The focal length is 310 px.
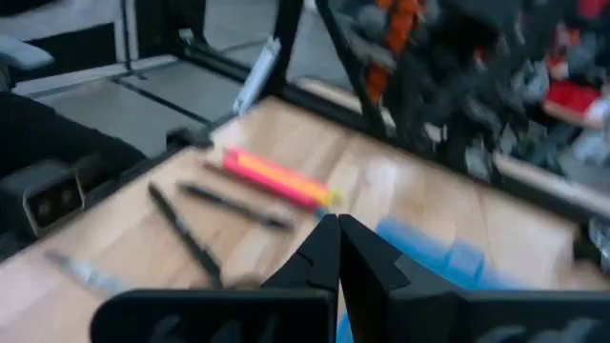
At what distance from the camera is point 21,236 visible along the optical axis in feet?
0.781

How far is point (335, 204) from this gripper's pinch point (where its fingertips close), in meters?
0.280

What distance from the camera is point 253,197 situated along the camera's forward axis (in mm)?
356

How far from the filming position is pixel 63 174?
0.240 meters

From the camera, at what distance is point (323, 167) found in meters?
0.445

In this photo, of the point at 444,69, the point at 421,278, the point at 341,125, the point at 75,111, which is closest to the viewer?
the point at 421,278

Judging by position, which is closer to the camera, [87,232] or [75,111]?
[87,232]

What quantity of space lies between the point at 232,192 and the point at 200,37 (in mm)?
400

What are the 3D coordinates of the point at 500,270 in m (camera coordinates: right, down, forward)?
(0.235, 0.119, 0.371)

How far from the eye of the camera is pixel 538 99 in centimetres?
162.2

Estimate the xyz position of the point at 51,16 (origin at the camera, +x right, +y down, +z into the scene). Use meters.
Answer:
(-1.287, -0.787, 1.558)

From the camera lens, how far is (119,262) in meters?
0.252

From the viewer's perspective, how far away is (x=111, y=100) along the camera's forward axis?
1.726 meters

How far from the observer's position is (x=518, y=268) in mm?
381

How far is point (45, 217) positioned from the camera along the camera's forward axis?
0.786 feet

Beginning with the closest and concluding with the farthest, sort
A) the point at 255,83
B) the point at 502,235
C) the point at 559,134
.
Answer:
the point at 502,235 → the point at 255,83 → the point at 559,134

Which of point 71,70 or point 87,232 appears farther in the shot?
point 71,70

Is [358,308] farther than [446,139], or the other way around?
[446,139]

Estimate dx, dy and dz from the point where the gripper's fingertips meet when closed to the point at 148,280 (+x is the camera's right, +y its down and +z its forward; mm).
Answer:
(-137, 68, 138)

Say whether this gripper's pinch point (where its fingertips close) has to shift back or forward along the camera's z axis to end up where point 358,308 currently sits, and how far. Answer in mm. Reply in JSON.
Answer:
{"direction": "back", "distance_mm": 32}

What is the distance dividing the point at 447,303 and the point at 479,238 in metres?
0.437

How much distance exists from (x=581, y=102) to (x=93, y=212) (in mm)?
2106

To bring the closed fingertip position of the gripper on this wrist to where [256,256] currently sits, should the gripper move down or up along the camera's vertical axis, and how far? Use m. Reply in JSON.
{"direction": "down", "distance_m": 0.062}

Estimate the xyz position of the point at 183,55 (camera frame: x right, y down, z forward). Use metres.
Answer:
(-0.237, -0.225, 0.596)

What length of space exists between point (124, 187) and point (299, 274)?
0.314m

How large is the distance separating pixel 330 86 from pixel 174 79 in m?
1.795

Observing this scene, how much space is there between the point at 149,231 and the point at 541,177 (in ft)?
2.177
